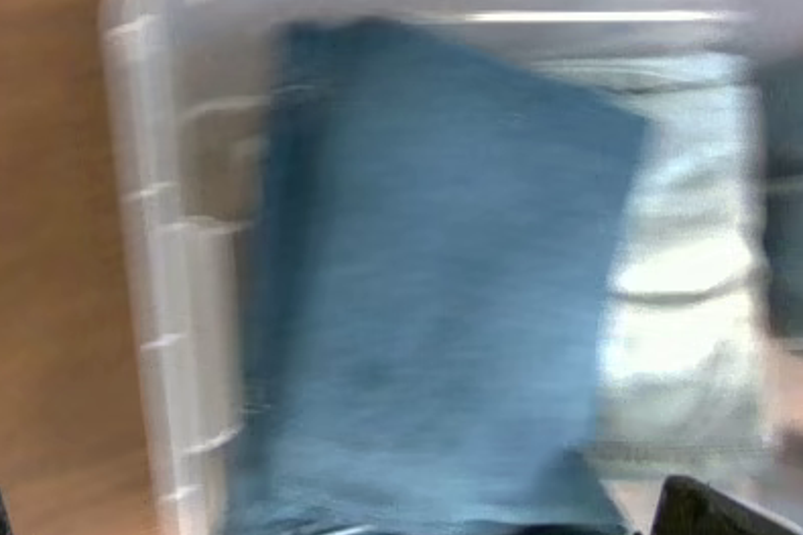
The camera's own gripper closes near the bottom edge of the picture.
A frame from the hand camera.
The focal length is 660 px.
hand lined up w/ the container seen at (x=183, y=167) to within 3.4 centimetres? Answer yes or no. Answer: No
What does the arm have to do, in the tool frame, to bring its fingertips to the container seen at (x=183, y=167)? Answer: 7.8 centimetres left, 2.2 centimetres down and 25.2 centimetres forward
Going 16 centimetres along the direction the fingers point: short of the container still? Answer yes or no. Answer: Yes
